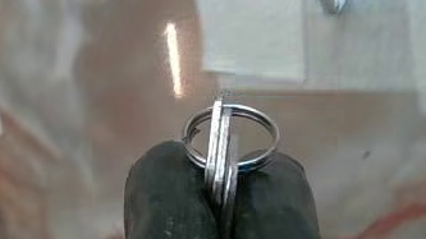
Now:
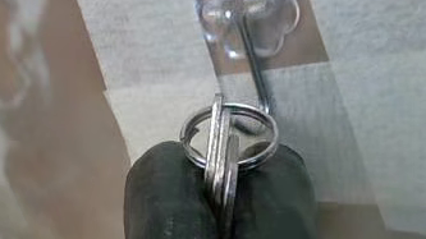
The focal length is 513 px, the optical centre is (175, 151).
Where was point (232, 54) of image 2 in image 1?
out of view
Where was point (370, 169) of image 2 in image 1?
[417, 56]
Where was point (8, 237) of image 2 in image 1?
[58, 134]
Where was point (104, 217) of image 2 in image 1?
[162, 110]
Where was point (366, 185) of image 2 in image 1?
[411, 71]
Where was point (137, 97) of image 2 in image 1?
out of view
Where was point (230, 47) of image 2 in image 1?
out of view
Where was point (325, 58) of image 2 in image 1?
out of view
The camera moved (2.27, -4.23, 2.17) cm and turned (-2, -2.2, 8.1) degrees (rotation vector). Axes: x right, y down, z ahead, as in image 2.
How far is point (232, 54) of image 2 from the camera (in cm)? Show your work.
Match in image 1: out of view, so can't triangulate
Depth ≈ 11.1 cm
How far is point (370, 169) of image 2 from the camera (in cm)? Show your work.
Match in image 1: (417, 56)
Lens distortion: small
Without the rotation = (417, 56) rotated by (2, 2.2, -8.1) degrees = (426, 0)
Parallax in y = 0 - 169 = -169 px
Pixels from centre = 0 - 151 = -151 px
Depth = (focal length * move down - pixels from centre * move ahead) / parallax = (513 * (-4.23) - (-151) * 2.17) / (-169) = (-2169.99 - (-327.67)) / (-169) = -1842.32 / (-169) = 10.9 cm
